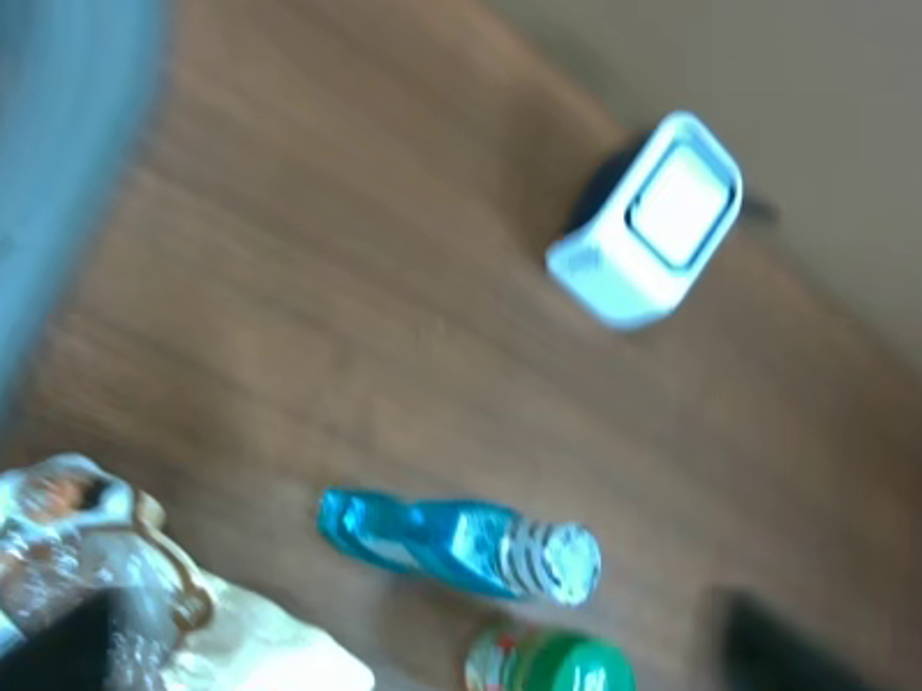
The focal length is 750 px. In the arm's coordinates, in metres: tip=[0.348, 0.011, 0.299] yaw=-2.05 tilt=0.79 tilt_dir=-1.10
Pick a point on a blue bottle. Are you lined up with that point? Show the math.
Blue bottle: at (465, 541)
Spot straight below the gripper: (88, 521)
Offset right in the image ≈ 0.136 m
Offset up in the image ≈ -0.006 m
Image right, in the arm's axes = (cos(yaw), sin(yaw)) = (cos(-2.05), sin(-2.05)) = (-0.461, -0.887)
Image up, in the arm's axes = (-sin(yaw), cos(yaw)) = (0.887, -0.461)
Move = offset right × image right + offset up × image up = 0.136 × (-0.461, -0.887) + (-0.006) × (0.887, -0.461) = (-0.068, -0.118) m
New position = tip + move = (0.348, 0.011) + (-0.068, -0.118) = (0.280, -0.107) m
Distance to move = √((-0.068)² + (-0.118)²) = 0.136 m
Lined up (within 0.02 m)? 0.136 ≥ 0.02, so no
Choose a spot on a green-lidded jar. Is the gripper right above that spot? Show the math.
Green-lidded jar: at (551, 680)
Spot straight below the gripper: (88, 521)
Offset right in the image ≈ 0.230 m
Offset up in the image ≈ -0.085 m
Image right, in the arm's axes = (cos(yaw), sin(yaw)) = (cos(-2.05), sin(-2.05)) = (-0.461, -0.887)
Image up, in the arm's axes = (-sin(yaw), cos(yaw)) = (0.887, -0.461)
Move = offset right × image right + offset up × image up = 0.230 × (-0.461, -0.887) + (-0.085) × (0.887, -0.461) = (-0.181, -0.165) m
New position = tip + move = (0.348, 0.011) + (-0.181, -0.165) = (0.167, -0.154) m
Distance to move = √((-0.181)² + (-0.165)²) = 0.245 m
Lined up (within 0.02 m)? 0.245 ≥ 0.02, so no
